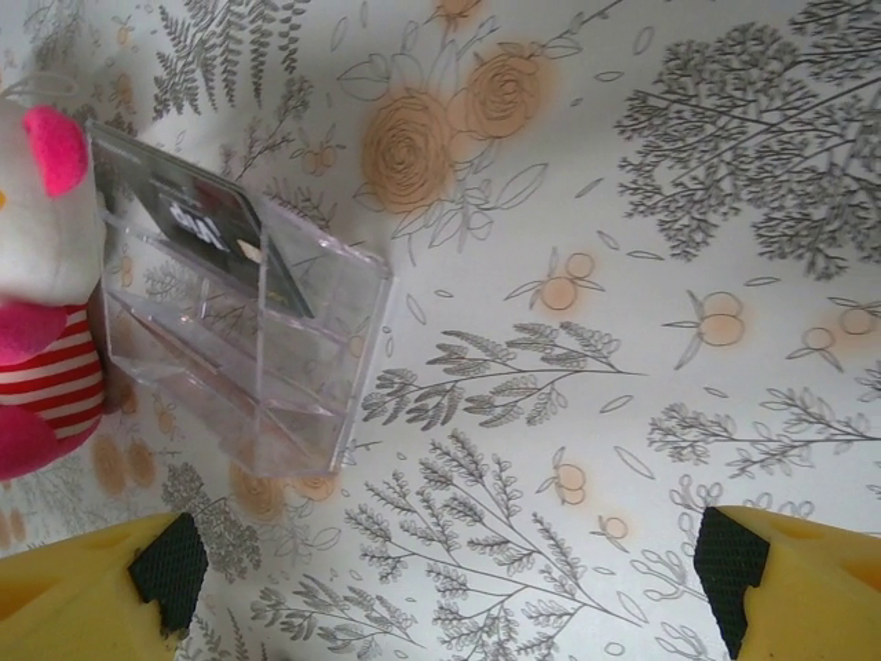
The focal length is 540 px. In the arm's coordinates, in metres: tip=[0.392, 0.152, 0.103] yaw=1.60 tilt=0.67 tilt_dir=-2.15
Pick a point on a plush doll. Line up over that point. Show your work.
Plush doll: pixel (41, 317)
Where the gripper would land: (604, 423)
Offset right in the image ≈ -0.267 m
Offset up in the image ≈ 0.034 m
Image right, in the arm's axes = (cos(yaw), sin(yaw)) = (cos(1.60), sin(1.60)) = (-0.029, 1.000)
Image up, in the arm's axes = (-sin(yaw), cos(yaw)) = (-1.000, -0.029)
Move = offset right × image right + offset up × image up = -0.267 × (-0.029, 1.000) + 0.034 × (-1.000, -0.029) = (-0.026, -0.268) m
New position = tip + move = (0.392, 0.152) + (-0.026, -0.268) = (0.366, -0.116) m
Distance to move = √((-0.026)² + (-0.268)²) = 0.269 m
Lined up before moving (within 0.02 m)? 0.269 ≥ 0.02, so no
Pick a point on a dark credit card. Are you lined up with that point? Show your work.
Dark credit card: pixel (208, 227)
Where the gripper would land: (604, 423)
Offset right in the image ≈ -0.117 m
Offset up in the image ≈ 0.065 m
Image right, in the arm's axes = (cos(yaw), sin(yaw)) = (cos(1.60), sin(1.60)) = (-0.029, 1.000)
Image up, in the arm's axes = (-sin(yaw), cos(yaw)) = (-1.000, -0.029)
Move = offset right × image right + offset up × image up = -0.117 × (-0.029, 1.000) + 0.065 × (-1.000, -0.029) = (-0.062, -0.119) m
New position = tip + move = (0.392, 0.152) + (-0.062, -0.119) = (0.330, 0.033) m
Distance to move = √((-0.062)² + (-0.119)²) = 0.134 m
Lined up (within 0.02 m)? 0.134 ≥ 0.02, so no
